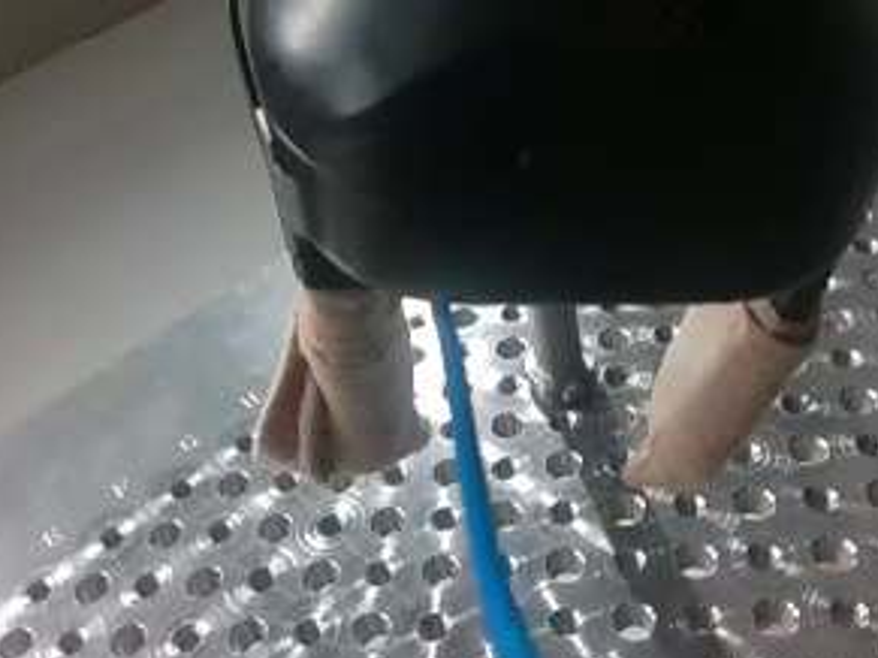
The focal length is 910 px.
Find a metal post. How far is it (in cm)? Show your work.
Location: (559, 372)
Endpoints: (532, 357), (583, 357)
Apparent size = 583 - 532 = 51 px
Actual size: about 1.3 cm
Distance from the camera = focal length * actual size / apparent size = 910 * 1.3 / 51 = 23.2 cm
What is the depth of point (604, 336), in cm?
25.0
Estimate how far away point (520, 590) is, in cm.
20.1
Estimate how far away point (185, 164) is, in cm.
172.0
